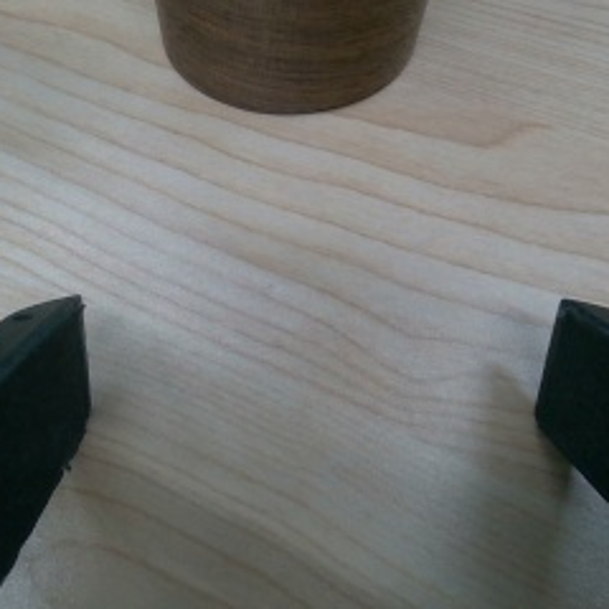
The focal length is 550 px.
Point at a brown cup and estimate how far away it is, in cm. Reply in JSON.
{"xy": [280, 57], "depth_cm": 12.1}
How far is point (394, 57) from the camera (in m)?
0.133
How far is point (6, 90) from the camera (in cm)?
14.2
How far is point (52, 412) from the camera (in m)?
0.077
